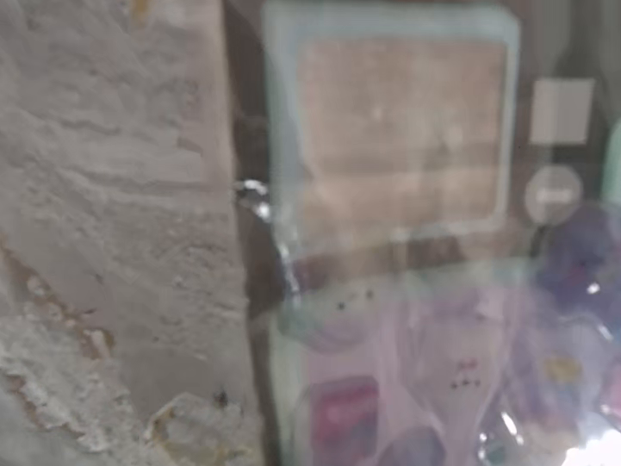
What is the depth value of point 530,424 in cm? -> 7.9 cm
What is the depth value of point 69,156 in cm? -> 9.3 cm
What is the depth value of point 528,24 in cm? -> 6.7 cm
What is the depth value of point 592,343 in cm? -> 7.4 cm
